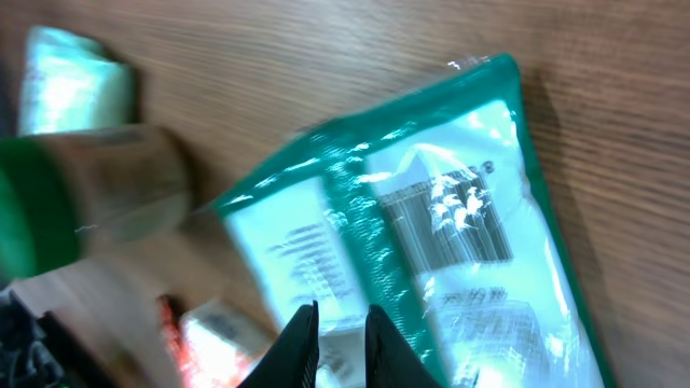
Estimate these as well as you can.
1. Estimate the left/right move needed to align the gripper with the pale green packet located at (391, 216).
Right 1.6 centimeters
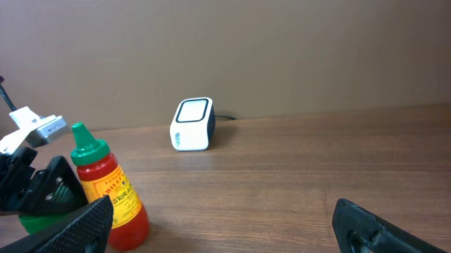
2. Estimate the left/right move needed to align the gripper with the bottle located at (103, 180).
Left 13.9 centimeters
